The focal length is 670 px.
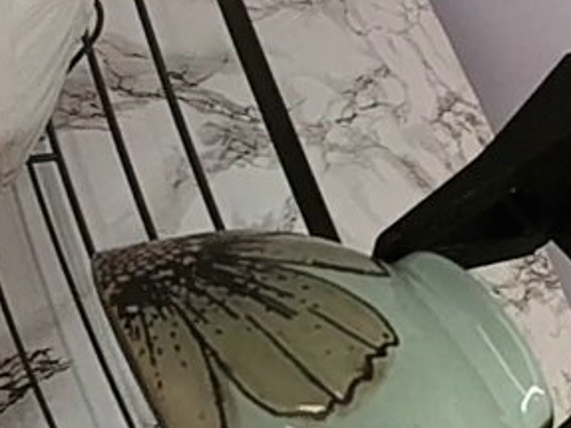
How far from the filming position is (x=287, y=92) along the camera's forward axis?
0.442 meters

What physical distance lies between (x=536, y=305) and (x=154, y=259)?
1.872ft

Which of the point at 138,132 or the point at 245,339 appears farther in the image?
the point at 138,132

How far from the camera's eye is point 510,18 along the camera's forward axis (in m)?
0.706

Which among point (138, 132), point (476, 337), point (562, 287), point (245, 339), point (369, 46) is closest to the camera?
point (245, 339)

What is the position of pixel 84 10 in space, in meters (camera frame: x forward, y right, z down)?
(0.170, -0.055, -0.054)

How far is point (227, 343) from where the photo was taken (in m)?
0.090

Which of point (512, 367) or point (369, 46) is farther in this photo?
point (369, 46)

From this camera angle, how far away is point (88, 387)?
258 millimetres

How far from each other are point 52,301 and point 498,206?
18.1cm

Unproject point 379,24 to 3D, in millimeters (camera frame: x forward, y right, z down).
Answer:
(593, 82, -173)

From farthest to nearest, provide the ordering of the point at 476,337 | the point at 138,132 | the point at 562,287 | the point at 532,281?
the point at 562,287 → the point at 532,281 → the point at 138,132 → the point at 476,337

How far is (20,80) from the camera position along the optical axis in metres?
0.144

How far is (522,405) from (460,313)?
21mm

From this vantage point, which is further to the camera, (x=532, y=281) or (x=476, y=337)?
(x=532, y=281)

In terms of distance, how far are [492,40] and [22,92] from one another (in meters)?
0.667

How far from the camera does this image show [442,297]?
0.123m

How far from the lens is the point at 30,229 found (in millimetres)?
268

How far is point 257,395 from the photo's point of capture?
0.085m

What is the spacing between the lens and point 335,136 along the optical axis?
1.527 ft

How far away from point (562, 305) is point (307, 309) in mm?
626

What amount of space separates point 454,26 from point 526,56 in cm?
9.5

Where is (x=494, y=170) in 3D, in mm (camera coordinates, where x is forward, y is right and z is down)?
(155, 50, -11)
